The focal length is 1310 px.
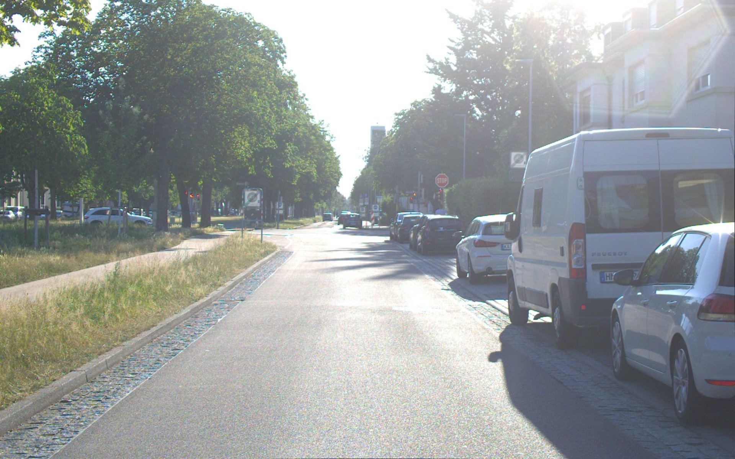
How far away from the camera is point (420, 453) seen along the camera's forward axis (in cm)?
804

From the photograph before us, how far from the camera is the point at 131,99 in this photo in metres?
54.5

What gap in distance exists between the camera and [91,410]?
987 centimetres

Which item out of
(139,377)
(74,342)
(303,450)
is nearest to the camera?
(303,450)

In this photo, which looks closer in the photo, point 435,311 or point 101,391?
point 101,391

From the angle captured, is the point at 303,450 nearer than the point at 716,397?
Yes

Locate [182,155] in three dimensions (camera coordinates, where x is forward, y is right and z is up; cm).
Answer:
(5787, -804, 303)

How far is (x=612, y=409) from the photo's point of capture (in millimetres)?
10292

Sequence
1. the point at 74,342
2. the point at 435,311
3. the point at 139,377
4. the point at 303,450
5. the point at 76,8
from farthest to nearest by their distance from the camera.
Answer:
the point at 435,311, the point at 76,8, the point at 74,342, the point at 139,377, the point at 303,450

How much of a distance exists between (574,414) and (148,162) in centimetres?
4831

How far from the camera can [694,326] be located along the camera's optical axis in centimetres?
940

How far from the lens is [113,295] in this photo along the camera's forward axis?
19.6 metres

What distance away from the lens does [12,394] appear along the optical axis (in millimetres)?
9790

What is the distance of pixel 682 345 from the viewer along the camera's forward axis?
9.79 m

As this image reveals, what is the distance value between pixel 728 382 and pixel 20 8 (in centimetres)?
1191

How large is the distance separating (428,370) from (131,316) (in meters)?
5.65

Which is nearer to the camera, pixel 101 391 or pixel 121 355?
pixel 101 391

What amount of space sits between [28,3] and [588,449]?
1191 cm

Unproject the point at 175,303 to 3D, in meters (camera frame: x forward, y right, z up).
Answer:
(19.37, -2.80, -1.16)

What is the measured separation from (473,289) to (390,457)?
19137 millimetres

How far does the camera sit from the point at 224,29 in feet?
181

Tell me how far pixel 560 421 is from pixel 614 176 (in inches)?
212

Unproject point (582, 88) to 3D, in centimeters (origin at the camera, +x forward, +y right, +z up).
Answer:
(5698, 942, 590)
